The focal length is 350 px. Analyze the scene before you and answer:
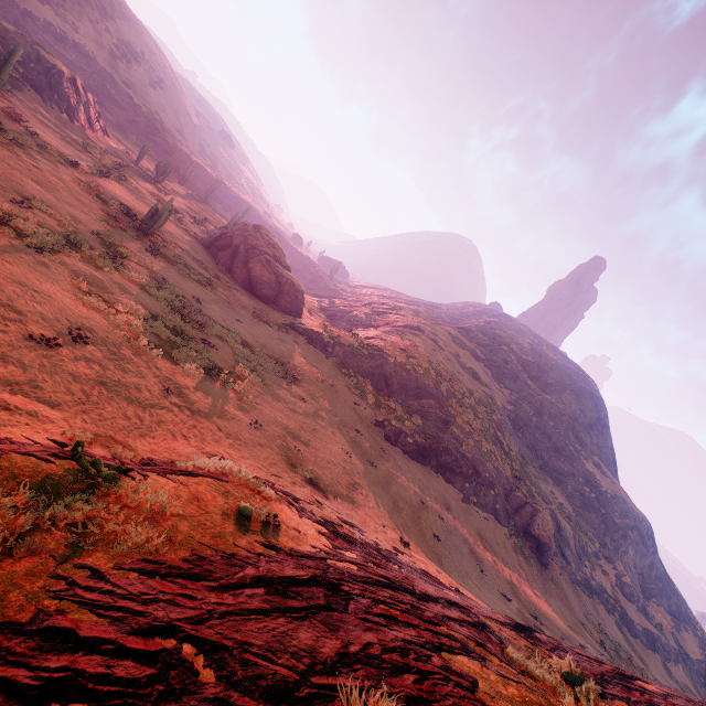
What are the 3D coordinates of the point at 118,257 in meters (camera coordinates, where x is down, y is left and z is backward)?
(-4.46, 10.96, -16.50)

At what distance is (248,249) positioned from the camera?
31.4 meters

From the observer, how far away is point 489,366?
52.6m

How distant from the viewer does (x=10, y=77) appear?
2761 cm

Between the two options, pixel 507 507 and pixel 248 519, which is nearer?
pixel 248 519

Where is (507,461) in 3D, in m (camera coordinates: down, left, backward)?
(10.80, -15.41, -35.09)

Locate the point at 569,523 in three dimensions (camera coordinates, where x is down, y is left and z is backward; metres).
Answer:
(17.95, -22.84, -37.19)

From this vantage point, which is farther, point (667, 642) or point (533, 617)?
point (667, 642)

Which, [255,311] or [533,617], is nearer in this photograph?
[533,617]

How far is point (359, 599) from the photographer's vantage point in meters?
4.36

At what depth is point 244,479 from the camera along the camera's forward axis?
22.0 feet

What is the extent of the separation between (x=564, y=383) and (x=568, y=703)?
220ft

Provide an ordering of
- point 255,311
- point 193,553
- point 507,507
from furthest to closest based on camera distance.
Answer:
1. point 507,507
2. point 255,311
3. point 193,553

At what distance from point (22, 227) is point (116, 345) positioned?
20.7 ft

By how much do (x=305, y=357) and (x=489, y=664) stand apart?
22600mm

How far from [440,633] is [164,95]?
8966 centimetres

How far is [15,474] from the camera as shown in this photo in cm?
399

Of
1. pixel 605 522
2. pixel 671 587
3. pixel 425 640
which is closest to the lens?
pixel 425 640

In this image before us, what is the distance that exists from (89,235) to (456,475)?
27392 millimetres

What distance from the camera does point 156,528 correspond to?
4.65 m

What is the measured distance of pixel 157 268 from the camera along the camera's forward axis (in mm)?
19438

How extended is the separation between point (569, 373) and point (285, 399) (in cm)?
6351

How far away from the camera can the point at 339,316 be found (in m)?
54.0
